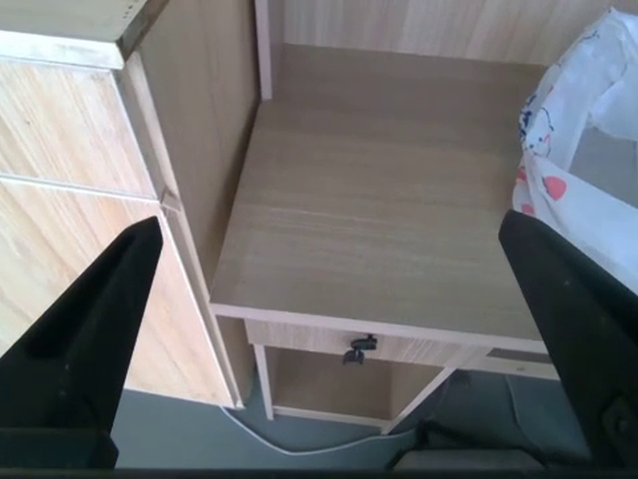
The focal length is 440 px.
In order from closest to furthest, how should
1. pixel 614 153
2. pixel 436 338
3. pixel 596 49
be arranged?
pixel 436 338 < pixel 596 49 < pixel 614 153

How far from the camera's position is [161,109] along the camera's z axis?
33.2cm

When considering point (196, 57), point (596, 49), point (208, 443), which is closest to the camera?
point (196, 57)

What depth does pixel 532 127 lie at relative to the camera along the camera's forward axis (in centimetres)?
52.0

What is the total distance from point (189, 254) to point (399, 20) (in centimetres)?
47.7

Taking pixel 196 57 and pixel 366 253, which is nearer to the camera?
pixel 196 57

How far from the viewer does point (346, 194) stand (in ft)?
1.787

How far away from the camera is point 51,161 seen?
35.6 centimetres

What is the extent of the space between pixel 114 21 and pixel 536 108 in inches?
18.46

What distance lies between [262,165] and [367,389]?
648 millimetres

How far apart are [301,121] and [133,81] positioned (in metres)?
0.337

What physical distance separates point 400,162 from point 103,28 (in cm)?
39.9

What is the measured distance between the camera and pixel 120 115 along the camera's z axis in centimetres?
30.3

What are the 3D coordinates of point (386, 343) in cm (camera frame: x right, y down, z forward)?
(7.8, 12.5, 53.1)

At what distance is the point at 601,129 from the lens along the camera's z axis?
2.083 feet

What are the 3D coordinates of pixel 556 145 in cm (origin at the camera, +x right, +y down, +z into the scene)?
(27.4, -10.9, 53.7)

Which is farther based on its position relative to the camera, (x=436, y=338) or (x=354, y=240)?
(x=354, y=240)

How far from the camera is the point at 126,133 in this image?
0.317 metres

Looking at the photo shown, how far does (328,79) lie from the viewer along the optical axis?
675mm

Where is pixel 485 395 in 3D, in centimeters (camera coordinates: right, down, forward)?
(41.7, 39.4, 113.9)

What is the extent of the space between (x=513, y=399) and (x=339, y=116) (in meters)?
0.896

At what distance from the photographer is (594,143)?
0.624 m

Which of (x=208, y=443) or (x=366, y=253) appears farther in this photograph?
(x=208, y=443)
